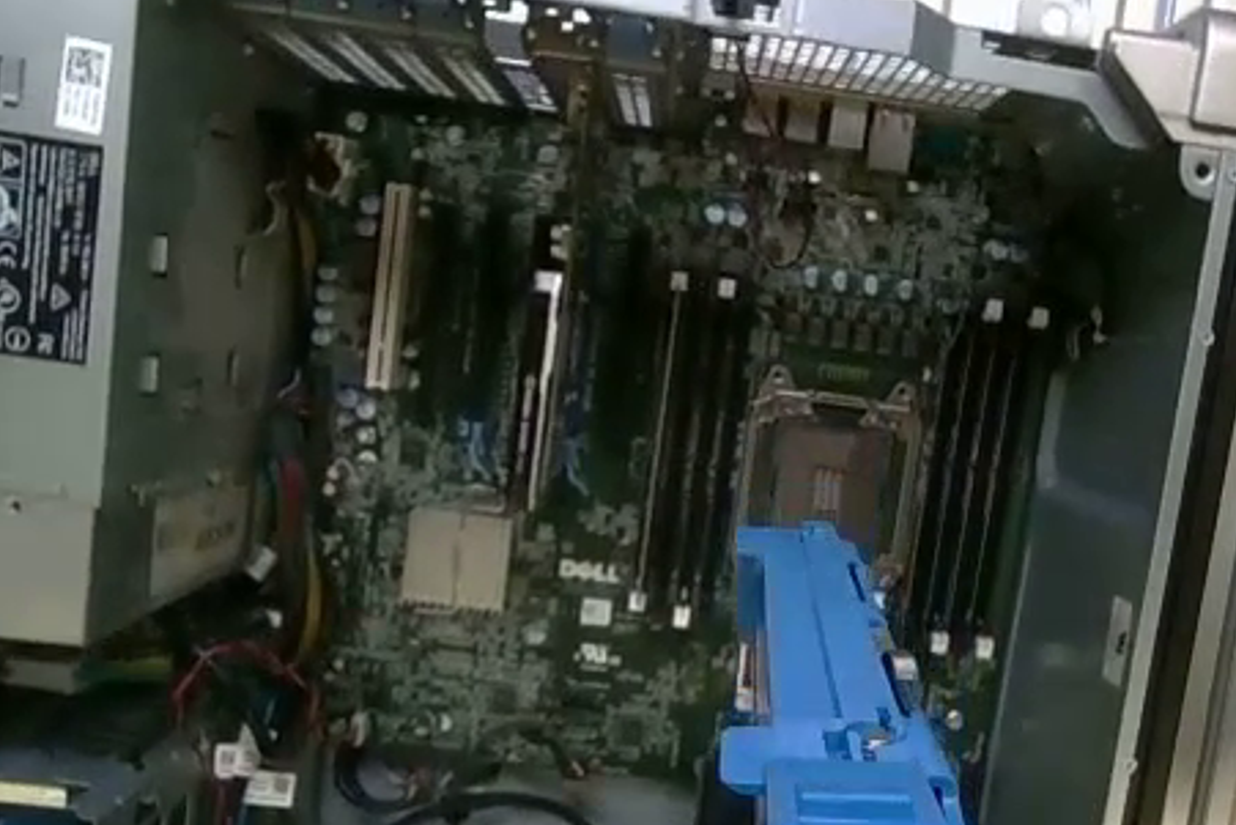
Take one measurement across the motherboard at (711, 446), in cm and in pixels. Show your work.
Physical size ≈ 31.3 cm
Edge pixels: (327, 438), (1025, 454)
Size in the image = √((1025 − 327)² + (454 − 438)²) = 698 px
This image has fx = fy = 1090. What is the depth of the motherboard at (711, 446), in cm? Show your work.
Distance from the camera = focal length × physical size ÷ size in the image = 1090 × 31.3 ÷ 698 = 48.9 cm
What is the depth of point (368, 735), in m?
0.498
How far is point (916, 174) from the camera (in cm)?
47.5
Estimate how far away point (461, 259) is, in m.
0.470
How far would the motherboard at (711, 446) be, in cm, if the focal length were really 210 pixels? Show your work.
Distance from the camera = focal length × physical size ÷ size in the image = 210 × 31.3 ÷ 698 = 9.4 cm
